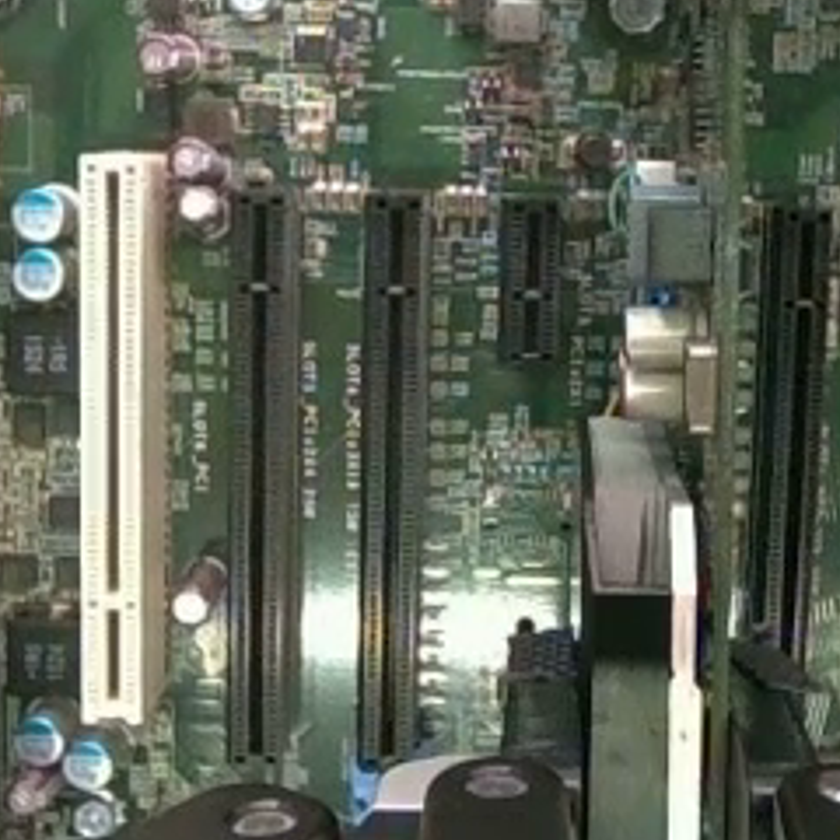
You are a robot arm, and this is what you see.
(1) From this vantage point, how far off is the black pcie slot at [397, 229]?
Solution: about 214 mm
